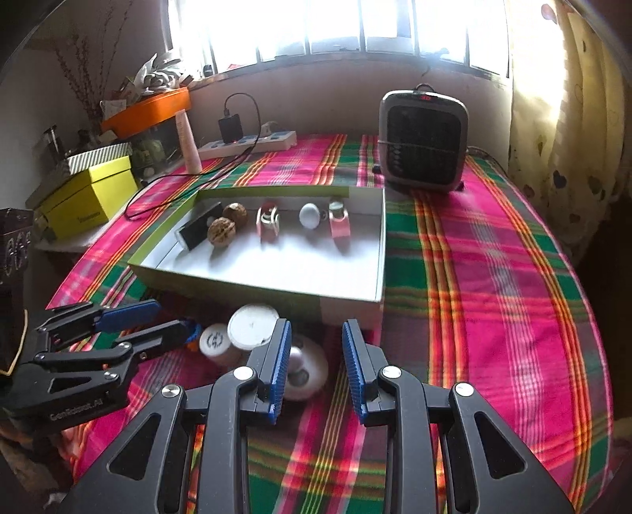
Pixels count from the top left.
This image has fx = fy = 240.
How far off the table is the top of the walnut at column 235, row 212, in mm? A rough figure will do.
Approx. 31 mm
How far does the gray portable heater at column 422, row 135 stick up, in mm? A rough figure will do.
Approx. 128 mm
